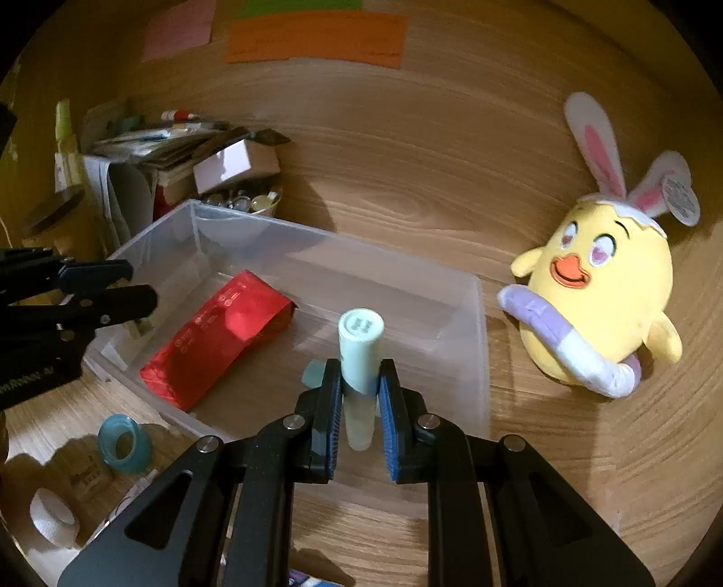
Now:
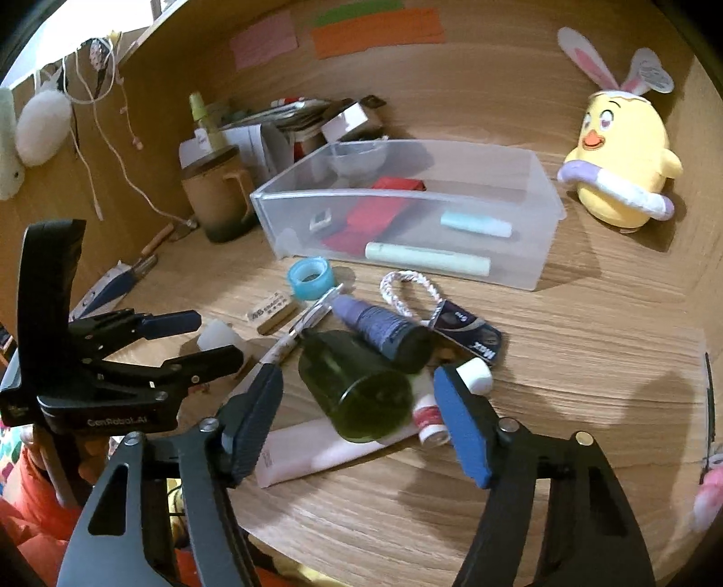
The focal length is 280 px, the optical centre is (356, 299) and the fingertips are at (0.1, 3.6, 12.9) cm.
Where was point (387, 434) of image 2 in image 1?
out of view
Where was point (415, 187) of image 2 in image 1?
[280, 307]
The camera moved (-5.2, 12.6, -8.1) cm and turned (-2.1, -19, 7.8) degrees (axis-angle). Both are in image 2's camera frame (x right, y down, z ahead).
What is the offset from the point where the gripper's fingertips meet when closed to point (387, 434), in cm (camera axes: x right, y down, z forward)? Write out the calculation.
In image 1: out of view, so can't triangulate
Depth by eye ~ 11.9 cm
Right of the camera ~ 1.4 cm
Down from the camera ~ 6.3 cm
Offset = (right, down, depth) - fingertips = (1.4, 6.3, 11.9) - (0.1, 3.6, 12.9) = (1.3, 2.7, -1.0) cm
Between the fingers? no
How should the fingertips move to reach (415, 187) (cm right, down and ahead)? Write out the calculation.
In image 1: (280, 307)
Lens distortion: too large to triangulate
Depth by eye ~ 28.8 cm
Right of the camera ~ 6.5 cm
Down from the camera ~ -12.5 cm
Offset = (right, down, depth) - fingertips = (6.5, -12.5, 28.8) - (0.1, 3.6, 12.9) = (6.4, -16.1, 15.9) cm
Between the fingers? no
